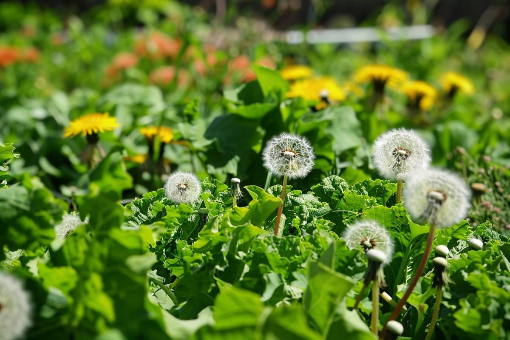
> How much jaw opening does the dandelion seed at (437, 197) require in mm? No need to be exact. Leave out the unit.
42
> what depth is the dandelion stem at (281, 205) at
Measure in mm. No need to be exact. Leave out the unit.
538
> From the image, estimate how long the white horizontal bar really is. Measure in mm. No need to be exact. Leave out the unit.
354
